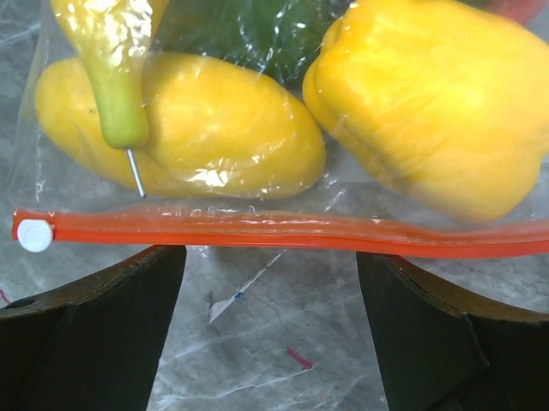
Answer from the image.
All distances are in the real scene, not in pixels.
<question>Length of the straight line joining the point at (366, 322) and the point at (265, 318)? Roughly is fine. Spell it out.</question>
<answer>Five centimetres.</answer>
<question>Which of the point at (179, 148) or the point at (366, 322) is the shorter distance from the camera?</question>
<answer>The point at (179, 148).</answer>
<question>From where this photo was taken, how far away is the point at (265, 318)? Roughly is fine. Spell it out.</question>
<answer>Eighteen centimetres.</answer>
<question>Is the separation between the point at (217, 354) and the camera under 8 centimetres?</question>
<answer>No.</answer>
<question>Tell me how far into the scene the point at (339, 244) sits, measured from the camera. Roughly is fine. Spell it out.</question>
<answer>Thirteen centimetres.</answer>
